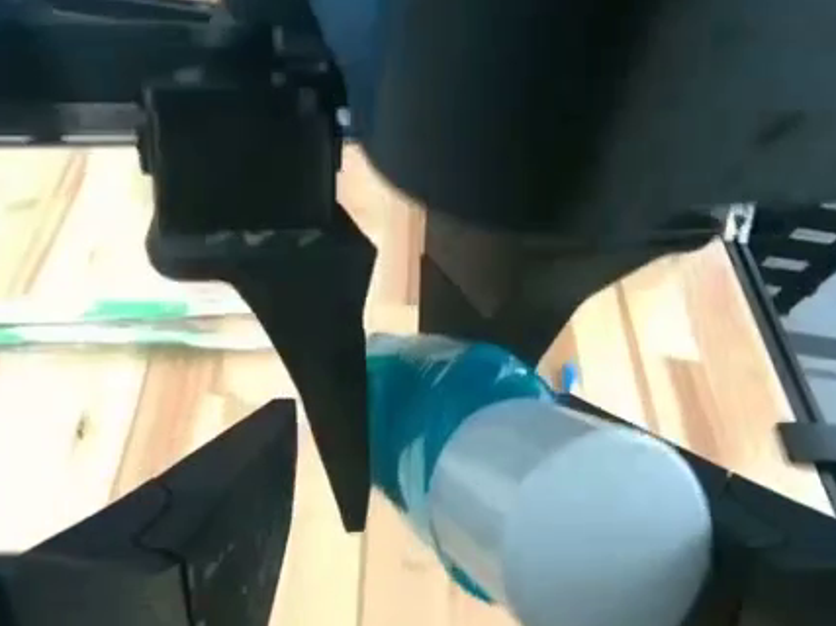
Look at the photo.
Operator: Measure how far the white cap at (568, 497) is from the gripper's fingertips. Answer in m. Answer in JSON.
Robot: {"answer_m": 0.05}
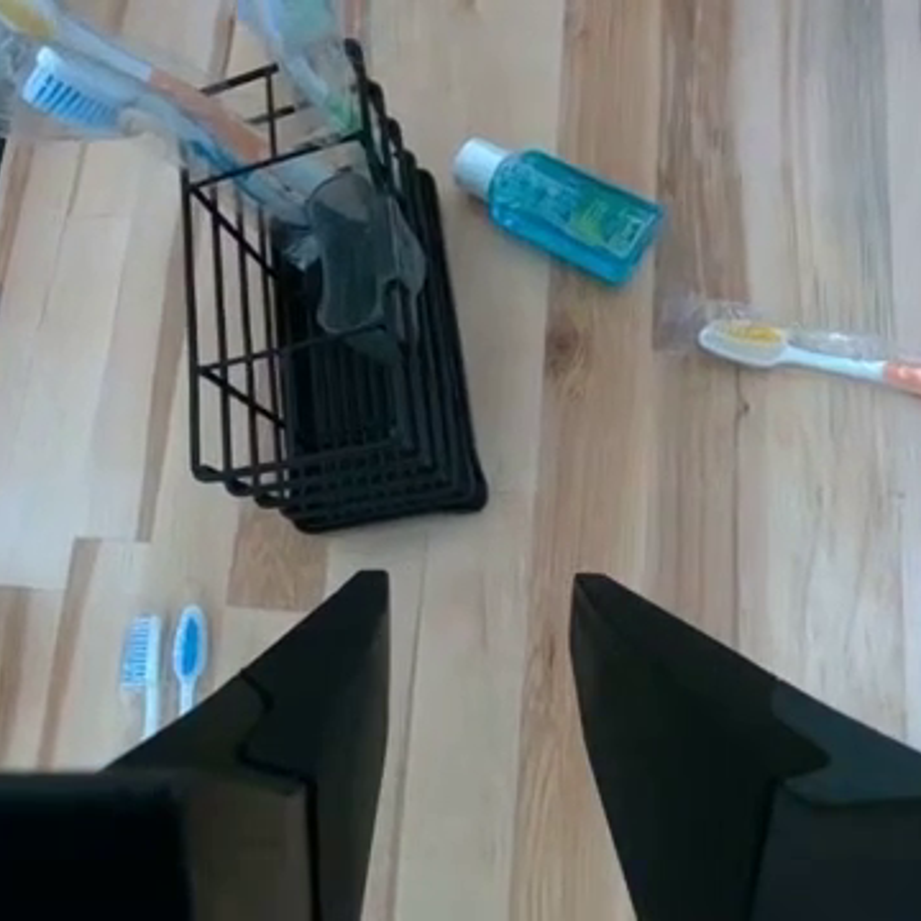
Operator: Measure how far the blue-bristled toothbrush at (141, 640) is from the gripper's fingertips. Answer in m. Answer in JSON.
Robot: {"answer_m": 0.29}
